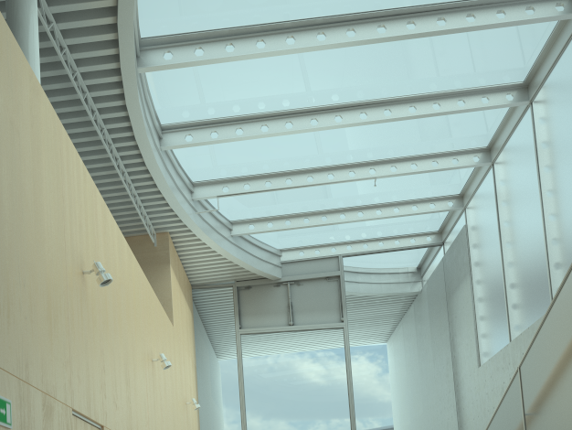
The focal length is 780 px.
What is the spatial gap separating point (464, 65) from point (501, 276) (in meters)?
3.14

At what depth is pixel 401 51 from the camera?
920 cm

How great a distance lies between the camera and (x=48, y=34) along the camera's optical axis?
686 centimetres

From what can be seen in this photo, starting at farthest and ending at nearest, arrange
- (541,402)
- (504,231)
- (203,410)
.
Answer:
(203,410), (504,231), (541,402)

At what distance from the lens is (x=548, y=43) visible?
371 inches

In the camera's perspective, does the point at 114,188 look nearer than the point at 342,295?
Yes

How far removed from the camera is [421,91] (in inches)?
395

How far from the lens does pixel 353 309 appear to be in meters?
14.5

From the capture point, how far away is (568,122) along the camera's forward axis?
894cm

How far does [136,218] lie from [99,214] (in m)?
4.27

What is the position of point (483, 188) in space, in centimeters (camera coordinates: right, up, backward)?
(297, 37, -1225)

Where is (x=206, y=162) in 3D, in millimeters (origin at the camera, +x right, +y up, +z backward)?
(-1051, 645, -11025)

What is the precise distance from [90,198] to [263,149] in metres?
4.51

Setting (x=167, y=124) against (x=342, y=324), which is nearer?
(x=167, y=124)

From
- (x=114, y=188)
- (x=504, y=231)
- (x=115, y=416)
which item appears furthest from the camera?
(x=504, y=231)

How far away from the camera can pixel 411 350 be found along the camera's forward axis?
14.2 meters

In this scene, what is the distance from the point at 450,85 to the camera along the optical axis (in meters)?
10.0

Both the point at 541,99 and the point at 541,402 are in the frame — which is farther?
the point at 541,99

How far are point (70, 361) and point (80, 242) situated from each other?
1.10 meters

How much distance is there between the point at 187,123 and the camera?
32.7 feet

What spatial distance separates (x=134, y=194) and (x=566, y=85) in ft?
17.1

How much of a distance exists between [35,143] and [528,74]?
6.62 m

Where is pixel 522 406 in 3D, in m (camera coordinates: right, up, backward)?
(1.69, -1.32, -5.39)
